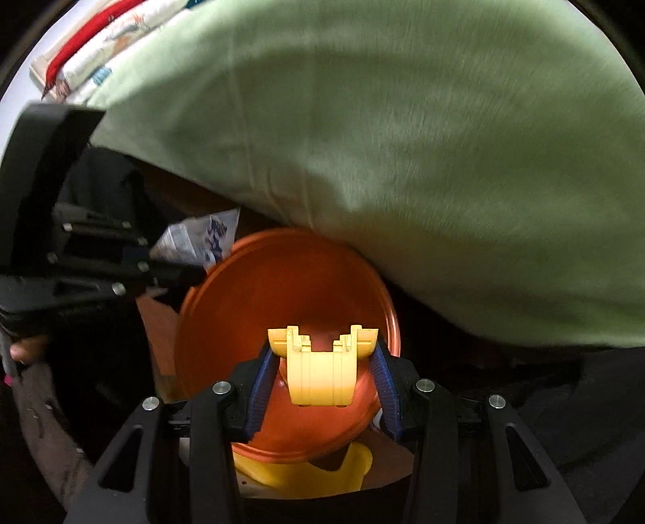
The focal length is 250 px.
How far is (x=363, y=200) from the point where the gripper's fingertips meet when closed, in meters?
0.082

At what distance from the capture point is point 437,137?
0.077 metres

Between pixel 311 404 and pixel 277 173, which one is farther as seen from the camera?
pixel 277 173

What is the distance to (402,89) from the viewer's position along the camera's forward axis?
0.067 meters

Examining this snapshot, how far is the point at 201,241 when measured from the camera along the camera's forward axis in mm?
164

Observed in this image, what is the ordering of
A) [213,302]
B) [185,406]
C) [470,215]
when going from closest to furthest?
[185,406], [470,215], [213,302]

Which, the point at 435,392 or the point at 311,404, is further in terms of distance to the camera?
the point at 311,404

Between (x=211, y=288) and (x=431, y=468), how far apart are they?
247 mm

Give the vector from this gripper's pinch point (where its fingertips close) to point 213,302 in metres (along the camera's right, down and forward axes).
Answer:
(-0.121, -0.013, 0.118)

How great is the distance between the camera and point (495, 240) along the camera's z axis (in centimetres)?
9.7

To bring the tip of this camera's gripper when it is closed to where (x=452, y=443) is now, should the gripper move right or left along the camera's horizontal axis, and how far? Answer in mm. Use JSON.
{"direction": "right", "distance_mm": 34}

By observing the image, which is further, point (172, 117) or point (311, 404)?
point (172, 117)

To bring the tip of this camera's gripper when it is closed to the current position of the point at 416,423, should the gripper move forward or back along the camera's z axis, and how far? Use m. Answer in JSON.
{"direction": "back", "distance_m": 0.065}

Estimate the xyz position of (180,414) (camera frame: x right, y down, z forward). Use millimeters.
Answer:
(-50, 46, 65)

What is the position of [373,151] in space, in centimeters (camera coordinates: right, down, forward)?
(2.1, -5.8, 10.0)

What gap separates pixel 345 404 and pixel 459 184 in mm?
106

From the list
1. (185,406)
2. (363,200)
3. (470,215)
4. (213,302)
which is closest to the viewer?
(185,406)

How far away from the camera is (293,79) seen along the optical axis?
0.088 meters

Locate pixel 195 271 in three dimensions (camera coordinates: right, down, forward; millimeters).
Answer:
(-91, -6, 156)

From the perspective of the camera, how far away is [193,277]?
15.6 cm

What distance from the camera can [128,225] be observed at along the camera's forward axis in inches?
5.48

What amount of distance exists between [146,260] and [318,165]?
0.397 ft

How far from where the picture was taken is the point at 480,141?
0.067 m

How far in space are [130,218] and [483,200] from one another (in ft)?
0.764

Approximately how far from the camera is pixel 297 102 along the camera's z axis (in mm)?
100

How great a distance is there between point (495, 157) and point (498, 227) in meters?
0.035
